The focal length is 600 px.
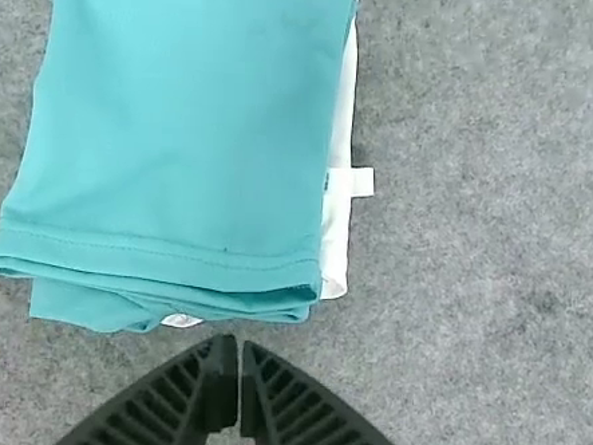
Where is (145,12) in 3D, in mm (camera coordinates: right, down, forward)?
(-69, -96, 281)

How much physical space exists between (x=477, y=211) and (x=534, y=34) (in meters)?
0.106

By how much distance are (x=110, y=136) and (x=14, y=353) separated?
11.6cm

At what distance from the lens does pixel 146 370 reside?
0.293 m

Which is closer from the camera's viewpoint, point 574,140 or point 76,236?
point 76,236

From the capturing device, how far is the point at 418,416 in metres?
0.307

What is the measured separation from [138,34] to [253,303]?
0.134 meters

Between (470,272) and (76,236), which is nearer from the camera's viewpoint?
(76,236)

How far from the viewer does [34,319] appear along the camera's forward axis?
0.289 meters

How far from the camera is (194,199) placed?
27.0cm

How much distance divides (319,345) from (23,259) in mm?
146

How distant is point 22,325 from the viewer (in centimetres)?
28.8

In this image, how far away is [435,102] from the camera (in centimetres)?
33.4

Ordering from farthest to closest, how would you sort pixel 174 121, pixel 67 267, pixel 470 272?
pixel 470 272
pixel 174 121
pixel 67 267

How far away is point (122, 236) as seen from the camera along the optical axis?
10.17 inches

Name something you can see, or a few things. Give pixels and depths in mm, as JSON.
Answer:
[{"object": "teal shirt", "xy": [188, 134], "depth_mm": 276}, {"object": "white shirt", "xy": [346, 134], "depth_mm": 296}]

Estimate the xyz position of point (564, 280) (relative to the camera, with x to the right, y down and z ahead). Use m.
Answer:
(0.143, 0.031, 0.328)

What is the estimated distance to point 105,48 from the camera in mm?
277
